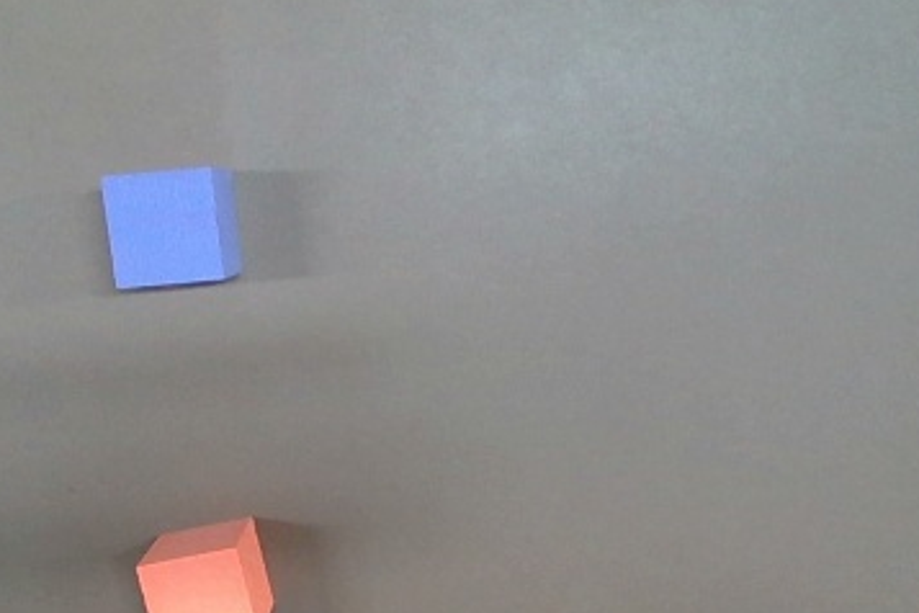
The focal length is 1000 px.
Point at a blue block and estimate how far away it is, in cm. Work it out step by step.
Position in the image: (171, 220)
Opposite edges: (166, 170), (178, 285)
Size in the image = sqrt((178 - 166)^2 + (285 - 170)^2) = 116 px
True size ≈ 6.1 cm
Distance from the camera = focal length * true size / size in the image = 1000 * 6.1 / 116 = 52.6 cm
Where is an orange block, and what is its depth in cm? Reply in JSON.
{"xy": [207, 588], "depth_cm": 58.8}
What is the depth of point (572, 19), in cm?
55.9
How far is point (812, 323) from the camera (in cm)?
59.8
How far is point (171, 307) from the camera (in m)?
0.60
